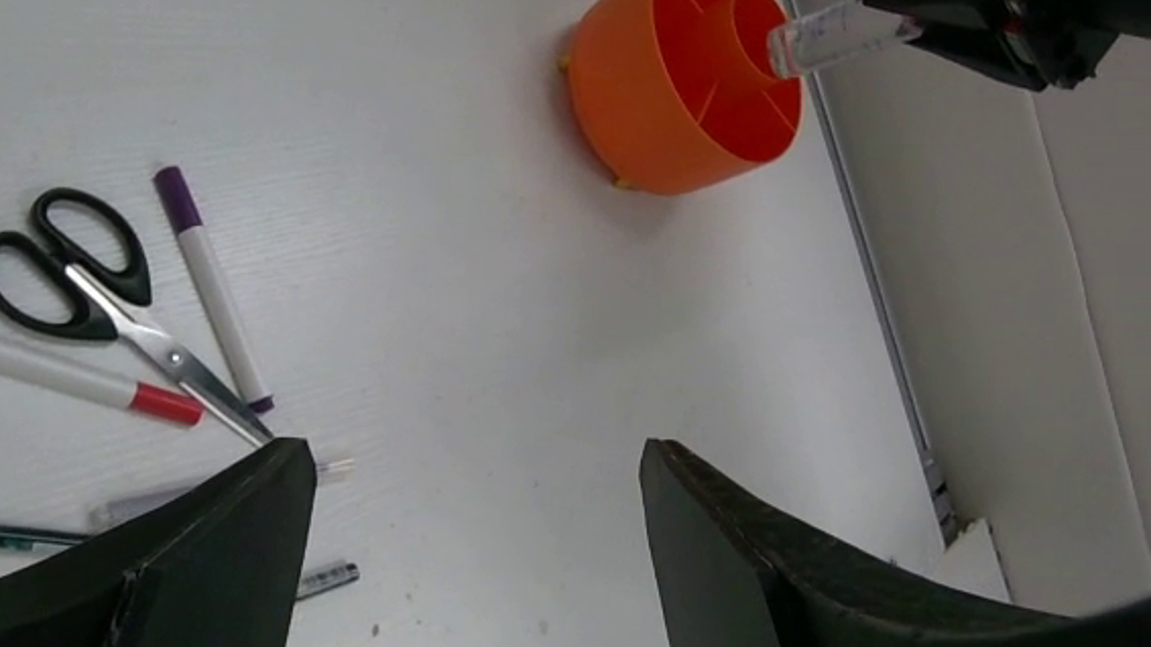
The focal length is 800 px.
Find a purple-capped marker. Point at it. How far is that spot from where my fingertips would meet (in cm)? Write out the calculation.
Where the fingertips would meet: pixel (475, 454), depth: about 14.9 cm
Purple-capped marker: pixel (196, 245), depth: about 37.1 cm
Ahead = object depth - fingertip depth = 37.1 - 14.9 = 22.2 cm
Right of the fingertips: about -13.9 cm
Down from the fingertips: about -7.3 cm
Total distance = sqrt(ahead^2 + right^2 + down^2) = sqrt(22.2^2 + (-13.9)^2 + (-7.3)^2) = 27.2 cm
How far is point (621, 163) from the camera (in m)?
0.53
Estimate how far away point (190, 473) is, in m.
0.36
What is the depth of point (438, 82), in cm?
47.8
